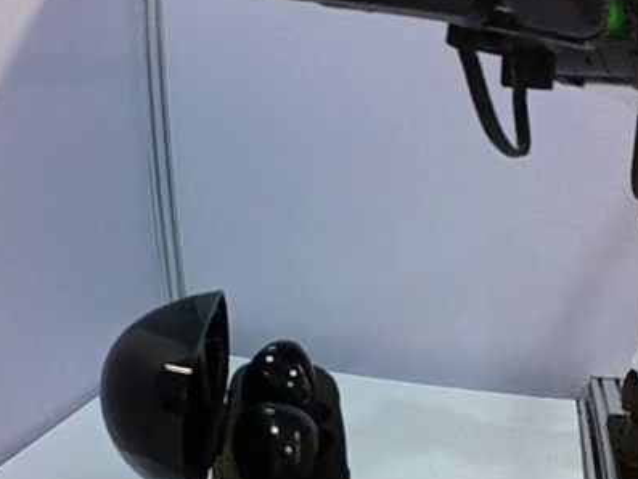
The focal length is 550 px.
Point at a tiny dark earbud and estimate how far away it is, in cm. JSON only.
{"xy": [277, 442], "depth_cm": 7.1}
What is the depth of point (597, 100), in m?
0.646
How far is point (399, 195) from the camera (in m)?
0.804
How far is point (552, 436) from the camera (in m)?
0.628
